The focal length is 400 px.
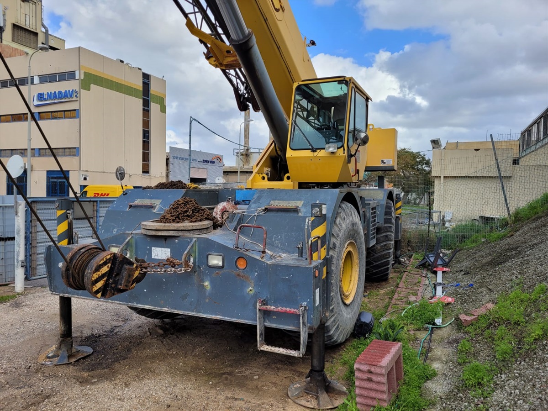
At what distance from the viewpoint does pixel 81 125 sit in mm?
27750

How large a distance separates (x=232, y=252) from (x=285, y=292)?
0.54 m

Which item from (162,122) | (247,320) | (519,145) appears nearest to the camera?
(247,320)

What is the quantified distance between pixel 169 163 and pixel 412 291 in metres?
32.6

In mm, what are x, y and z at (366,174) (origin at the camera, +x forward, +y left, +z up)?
(10117, -2380, 789)

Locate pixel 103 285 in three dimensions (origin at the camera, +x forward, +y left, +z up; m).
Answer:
(3.00, 1.29, -0.61)

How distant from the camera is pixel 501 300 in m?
4.40

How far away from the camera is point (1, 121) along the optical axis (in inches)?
1196

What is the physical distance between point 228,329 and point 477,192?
1377cm

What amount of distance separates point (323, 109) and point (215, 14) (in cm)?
174

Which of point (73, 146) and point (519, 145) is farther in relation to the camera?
point (73, 146)

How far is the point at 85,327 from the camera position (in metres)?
4.95

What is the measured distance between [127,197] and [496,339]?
407cm

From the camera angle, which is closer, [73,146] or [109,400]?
[109,400]

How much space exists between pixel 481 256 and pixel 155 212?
6120 millimetres

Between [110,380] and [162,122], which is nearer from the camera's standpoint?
[110,380]

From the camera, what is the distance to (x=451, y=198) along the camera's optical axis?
1647 cm

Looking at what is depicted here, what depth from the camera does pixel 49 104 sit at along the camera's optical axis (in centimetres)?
2867

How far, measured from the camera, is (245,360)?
3967mm

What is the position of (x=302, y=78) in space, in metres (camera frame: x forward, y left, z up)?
(5.43, -0.39, 1.74)

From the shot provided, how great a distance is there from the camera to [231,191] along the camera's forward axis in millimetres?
5020

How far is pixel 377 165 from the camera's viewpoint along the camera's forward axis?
7324 millimetres

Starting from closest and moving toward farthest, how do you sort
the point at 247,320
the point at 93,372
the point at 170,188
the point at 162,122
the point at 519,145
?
1. the point at 247,320
2. the point at 93,372
3. the point at 170,188
4. the point at 519,145
5. the point at 162,122
